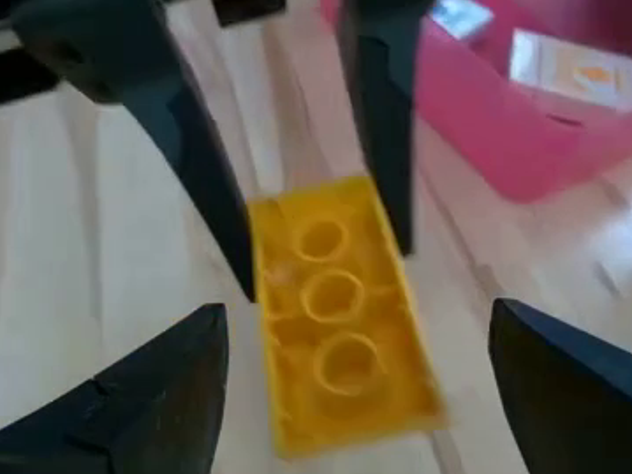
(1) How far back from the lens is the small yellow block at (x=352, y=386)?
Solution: 4.4 inches.
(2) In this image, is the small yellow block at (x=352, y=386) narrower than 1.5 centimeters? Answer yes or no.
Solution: No.
